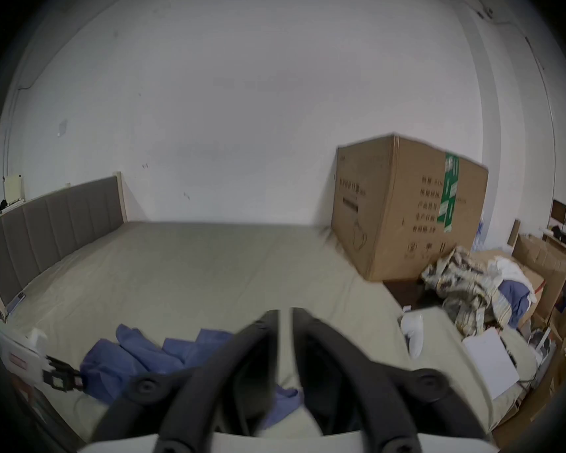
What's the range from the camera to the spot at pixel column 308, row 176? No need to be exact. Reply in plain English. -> That's 1067 millimeters.
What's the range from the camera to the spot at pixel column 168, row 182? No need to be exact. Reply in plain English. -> That's 1076 millimeters.
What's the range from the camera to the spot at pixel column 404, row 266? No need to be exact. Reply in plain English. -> That's 572 millimeters.
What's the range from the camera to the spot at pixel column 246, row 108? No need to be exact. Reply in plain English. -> That's 936 millimeters.
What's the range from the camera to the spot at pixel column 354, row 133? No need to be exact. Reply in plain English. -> That's 972 millimeters.
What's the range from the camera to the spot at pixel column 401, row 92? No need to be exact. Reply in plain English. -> That's 849 millimeters.
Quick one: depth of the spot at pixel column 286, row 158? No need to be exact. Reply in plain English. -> The camera is 1032 millimeters from the spot at pixel column 286, row 158.
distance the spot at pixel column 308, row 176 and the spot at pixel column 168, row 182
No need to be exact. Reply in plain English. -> Straight line: 906 millimeters.
